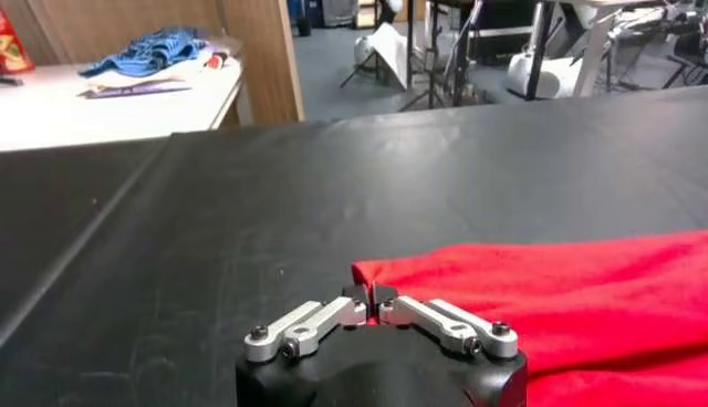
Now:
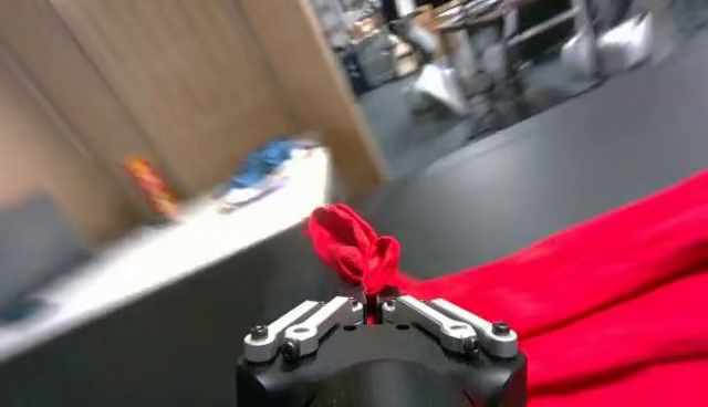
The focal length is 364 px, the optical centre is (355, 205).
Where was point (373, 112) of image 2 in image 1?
[316, 51]
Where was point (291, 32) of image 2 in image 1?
out of view
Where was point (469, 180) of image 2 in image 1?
[379, 151]
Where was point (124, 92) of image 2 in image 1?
out of view
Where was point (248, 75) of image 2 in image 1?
out of view
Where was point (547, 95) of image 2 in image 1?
[483, 97]
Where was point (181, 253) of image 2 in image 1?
[6, 127]
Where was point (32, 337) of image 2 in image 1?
out of view
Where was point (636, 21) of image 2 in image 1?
[570, 62]
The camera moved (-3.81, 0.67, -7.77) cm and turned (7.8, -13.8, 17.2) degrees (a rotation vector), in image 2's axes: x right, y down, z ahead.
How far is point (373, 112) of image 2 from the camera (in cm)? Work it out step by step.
Same point in image 1: (316, 51)
Lens distortion: small
Without the rotation = (316, 51) rotated by (-7.8, 13.8, -17.2) degrees = (368, 112)
Disparity in x = 368 − 373 = -5 px, too small to triangulate
Estimated depth ≈ 463.8 cm
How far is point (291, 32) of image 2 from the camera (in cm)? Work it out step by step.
Same point in image 1: out of view, so can't triangulate
Estimated depth ≈ 96.9 cm
